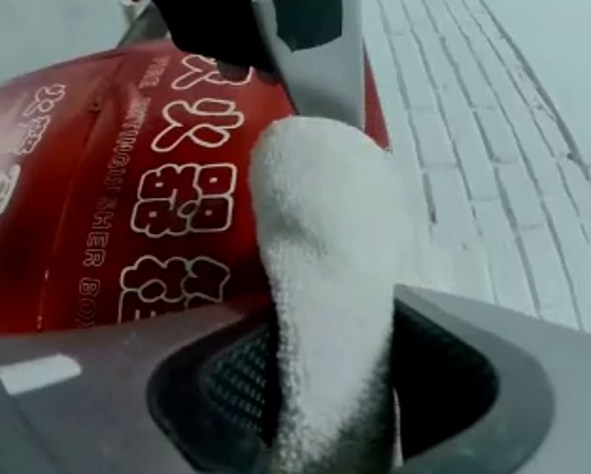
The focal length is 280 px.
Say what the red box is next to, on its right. A pale brick-patterned wall
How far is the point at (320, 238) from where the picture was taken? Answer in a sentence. The point at (320, 238) is at a depth of 87 millimeters.
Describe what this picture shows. A close view from a gripper camera shows a fuzzy white object between grey and black gripper parts, with a red fire extinguisher box and a pale brick-patterned wall behind it.
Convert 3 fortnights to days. 42 days
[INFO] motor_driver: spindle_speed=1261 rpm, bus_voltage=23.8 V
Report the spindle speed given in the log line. The spindle speed is 1261 rpm.
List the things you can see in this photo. A red box with white-outlined lettering, a fuzzy white object, grey and black gripper parts, and a pale brick-patterned wall.
